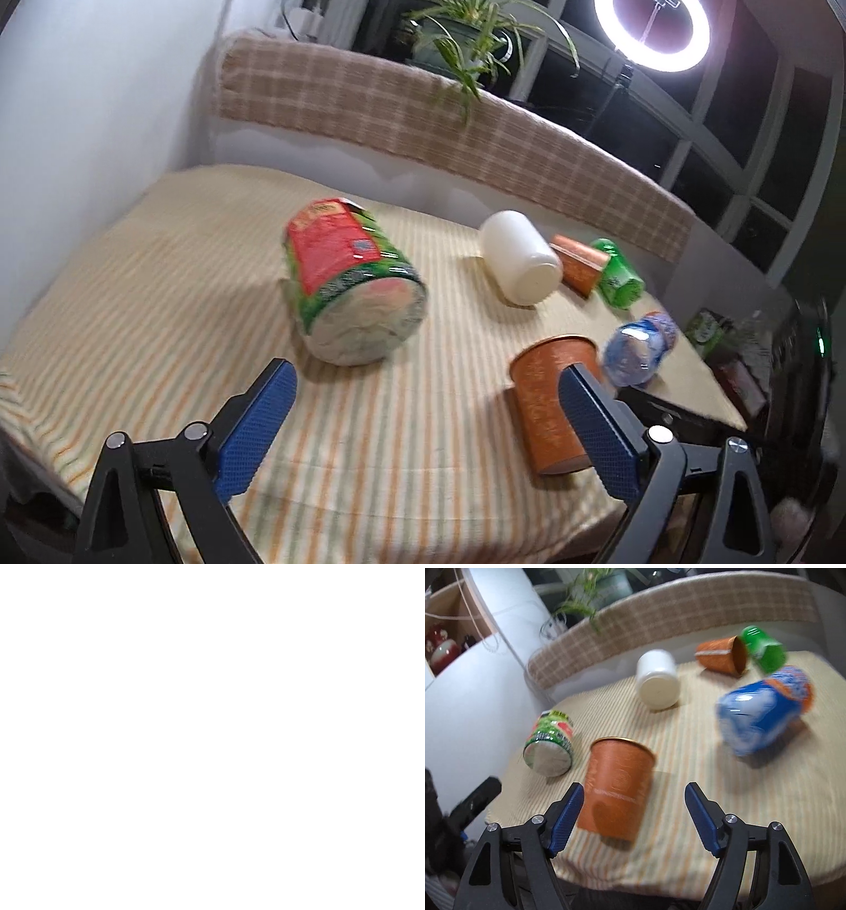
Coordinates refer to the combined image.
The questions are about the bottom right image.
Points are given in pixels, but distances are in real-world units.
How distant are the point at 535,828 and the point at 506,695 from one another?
0.597 m

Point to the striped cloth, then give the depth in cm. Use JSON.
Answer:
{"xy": [693, 777], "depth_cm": 16.8}

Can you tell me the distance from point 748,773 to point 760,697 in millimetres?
75

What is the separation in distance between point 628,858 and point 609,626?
464mm

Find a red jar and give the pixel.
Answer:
(440,649)

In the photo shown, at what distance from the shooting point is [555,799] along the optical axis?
0.227 m

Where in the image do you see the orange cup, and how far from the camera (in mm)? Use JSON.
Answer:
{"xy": [616, 788], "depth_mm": 133}

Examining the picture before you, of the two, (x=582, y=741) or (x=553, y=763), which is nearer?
(x=553, y=763)

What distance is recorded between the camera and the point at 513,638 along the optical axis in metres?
0.448

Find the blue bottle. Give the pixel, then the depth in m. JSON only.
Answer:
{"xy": [763, 713], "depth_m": 0.114}

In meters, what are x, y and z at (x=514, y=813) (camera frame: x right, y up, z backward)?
(-0.230, -0.141, -0.243)

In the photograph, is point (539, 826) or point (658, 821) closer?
point (539, 826)

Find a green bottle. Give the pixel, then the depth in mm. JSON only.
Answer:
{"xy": [764, 647], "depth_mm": 189}

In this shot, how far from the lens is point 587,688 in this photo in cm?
53.6

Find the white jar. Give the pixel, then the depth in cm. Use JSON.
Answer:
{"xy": [656, 682], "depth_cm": 23.1}

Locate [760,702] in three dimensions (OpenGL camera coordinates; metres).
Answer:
(0.107, 0.031, -0.116)

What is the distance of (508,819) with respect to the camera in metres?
0.237

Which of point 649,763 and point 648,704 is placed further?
point 648,704

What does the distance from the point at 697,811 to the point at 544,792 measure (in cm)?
26.0

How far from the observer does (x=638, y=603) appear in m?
0.304

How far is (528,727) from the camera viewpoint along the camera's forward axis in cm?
53.8

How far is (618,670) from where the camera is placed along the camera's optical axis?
0.464 m

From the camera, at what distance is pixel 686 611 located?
0.963 feet
